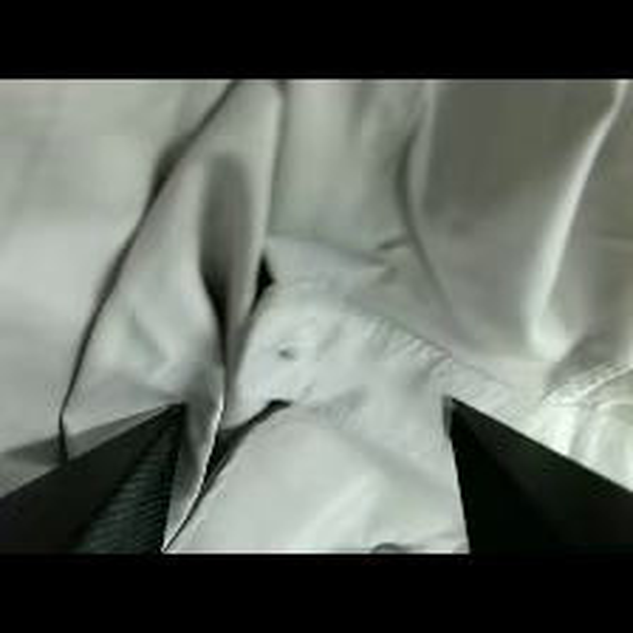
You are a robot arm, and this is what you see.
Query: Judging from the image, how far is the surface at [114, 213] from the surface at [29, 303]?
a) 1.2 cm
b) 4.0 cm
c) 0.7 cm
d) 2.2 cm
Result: d
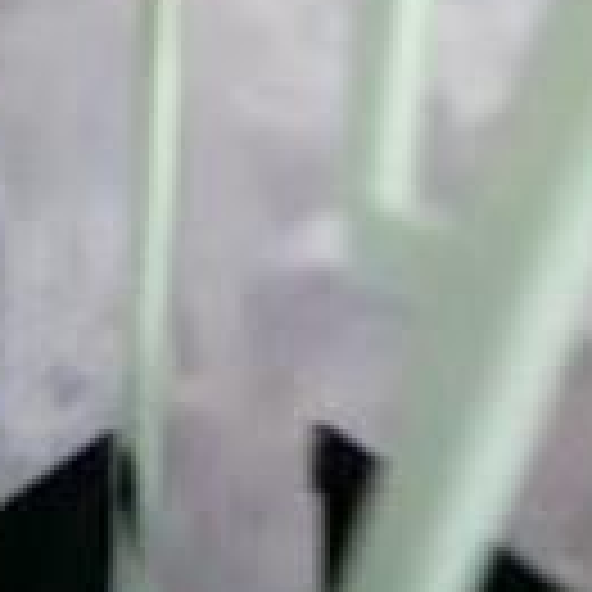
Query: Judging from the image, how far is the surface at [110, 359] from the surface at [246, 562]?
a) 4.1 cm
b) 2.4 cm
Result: a
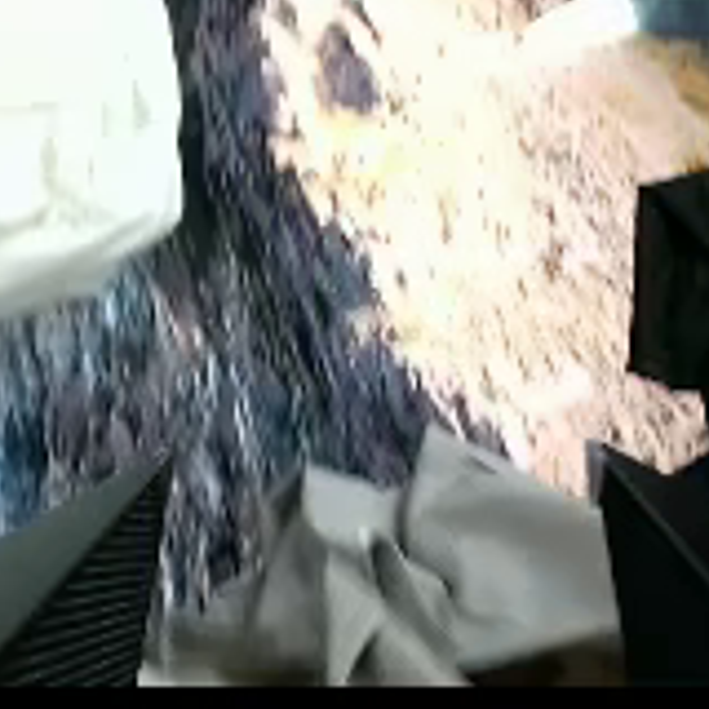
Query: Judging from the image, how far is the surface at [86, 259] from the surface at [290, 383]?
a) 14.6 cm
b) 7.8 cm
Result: a
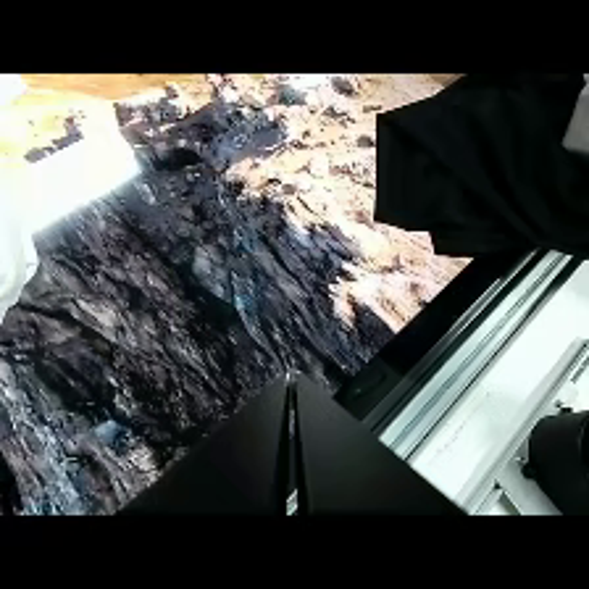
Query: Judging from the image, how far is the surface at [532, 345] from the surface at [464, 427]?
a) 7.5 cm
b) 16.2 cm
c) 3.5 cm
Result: b
